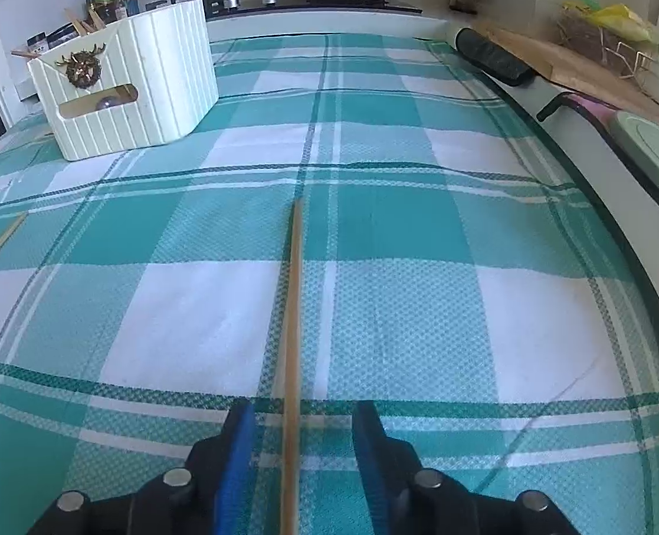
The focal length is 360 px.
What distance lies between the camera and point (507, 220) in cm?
21.0

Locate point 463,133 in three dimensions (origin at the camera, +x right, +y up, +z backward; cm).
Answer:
(12.1, 12.2, -29.5)

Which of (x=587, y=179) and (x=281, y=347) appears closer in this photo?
(x=281, y=347)

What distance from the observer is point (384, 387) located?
0.450 ft

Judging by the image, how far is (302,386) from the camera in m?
0.138

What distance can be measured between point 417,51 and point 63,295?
611 millimetres

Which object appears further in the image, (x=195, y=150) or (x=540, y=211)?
(x=195, y=150)

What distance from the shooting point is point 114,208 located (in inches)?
8.92

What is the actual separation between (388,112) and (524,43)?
8.84 inches

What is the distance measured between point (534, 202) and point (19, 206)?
43.8cm

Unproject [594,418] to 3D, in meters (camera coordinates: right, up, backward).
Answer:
(0.122, -0.062, -0.120)

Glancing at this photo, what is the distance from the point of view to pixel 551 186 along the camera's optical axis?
23.9 cm

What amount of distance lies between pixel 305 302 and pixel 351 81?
33.4 cm

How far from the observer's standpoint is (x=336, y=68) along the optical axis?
1.439 ft

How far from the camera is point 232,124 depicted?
311mm

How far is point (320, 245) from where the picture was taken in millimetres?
195

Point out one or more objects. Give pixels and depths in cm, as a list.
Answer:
- dark roll [497,58]: 36.0 cm
- cream ribbed utensil caddy [130,81]: 24.3 cm

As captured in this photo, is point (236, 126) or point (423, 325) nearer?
point (423, 325)
